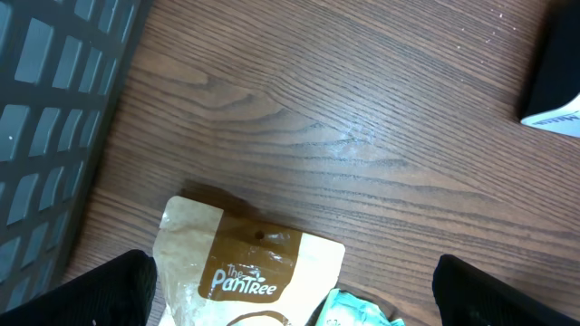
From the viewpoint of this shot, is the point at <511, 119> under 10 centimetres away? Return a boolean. False
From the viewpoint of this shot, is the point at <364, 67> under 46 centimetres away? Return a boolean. True
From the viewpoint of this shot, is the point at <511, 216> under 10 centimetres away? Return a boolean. False
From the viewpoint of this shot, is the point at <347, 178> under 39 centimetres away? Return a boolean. True
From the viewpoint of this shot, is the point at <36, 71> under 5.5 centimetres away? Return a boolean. False
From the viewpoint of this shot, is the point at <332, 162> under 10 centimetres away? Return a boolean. False
